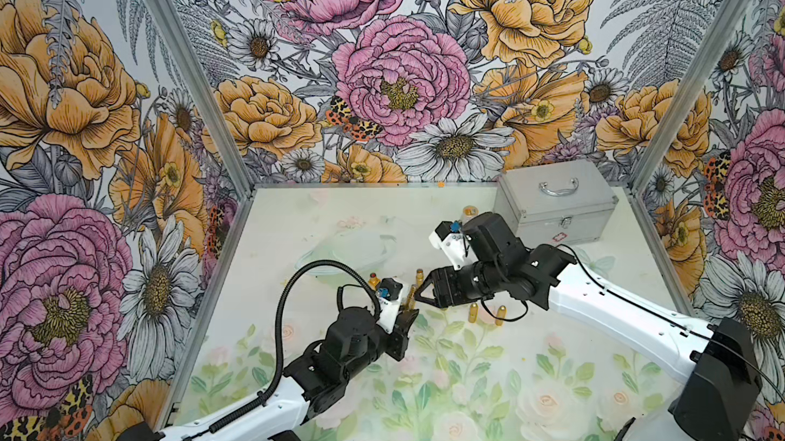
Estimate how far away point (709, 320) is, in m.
0.97
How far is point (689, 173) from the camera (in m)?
1.04
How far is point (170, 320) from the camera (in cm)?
90.9
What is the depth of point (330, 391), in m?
0.61
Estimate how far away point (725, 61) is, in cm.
91.9
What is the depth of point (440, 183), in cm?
128.3
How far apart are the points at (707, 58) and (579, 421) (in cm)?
86.2
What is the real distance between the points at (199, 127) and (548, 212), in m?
0.90
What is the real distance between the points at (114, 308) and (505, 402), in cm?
77.1
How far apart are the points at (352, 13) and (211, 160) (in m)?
0.54
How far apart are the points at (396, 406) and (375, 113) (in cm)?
70.8
